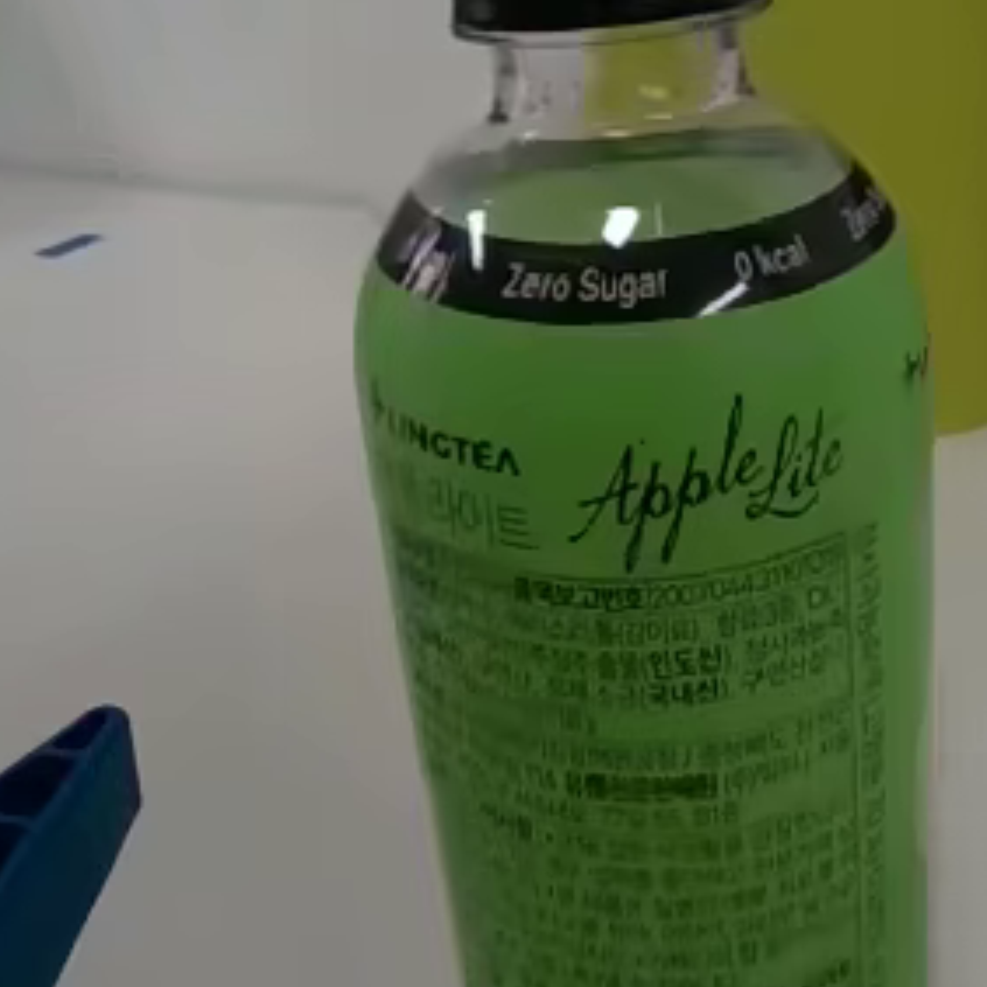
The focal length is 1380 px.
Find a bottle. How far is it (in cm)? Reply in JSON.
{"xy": [645, 421], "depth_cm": 12.3}
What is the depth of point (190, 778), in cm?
31.7
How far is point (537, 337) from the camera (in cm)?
12.4
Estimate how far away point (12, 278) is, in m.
0.68
